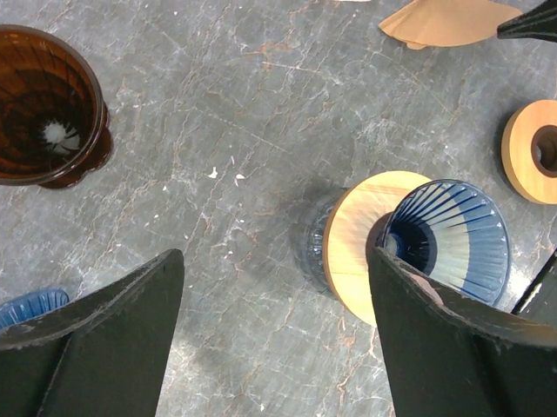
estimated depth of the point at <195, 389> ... 34.2 cm
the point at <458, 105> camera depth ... 42.7 cm
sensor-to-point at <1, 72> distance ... 26.5 cm
